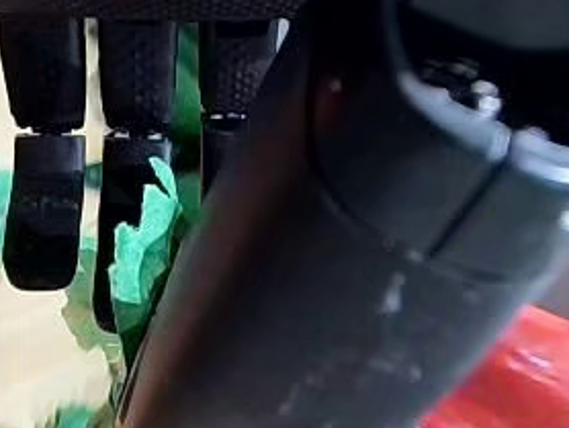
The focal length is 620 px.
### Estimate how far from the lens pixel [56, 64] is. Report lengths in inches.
That's 4.9 inches.

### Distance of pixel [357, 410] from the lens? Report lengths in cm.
About 7.1 centimetres.

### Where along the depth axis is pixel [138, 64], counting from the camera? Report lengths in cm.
Roughly 13.2 centimetres from the viewpoint.

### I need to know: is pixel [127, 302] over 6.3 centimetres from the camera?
Yes.

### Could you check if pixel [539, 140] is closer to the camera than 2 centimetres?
No.

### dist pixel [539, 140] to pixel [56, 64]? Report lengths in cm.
About 10.3 centimetres.

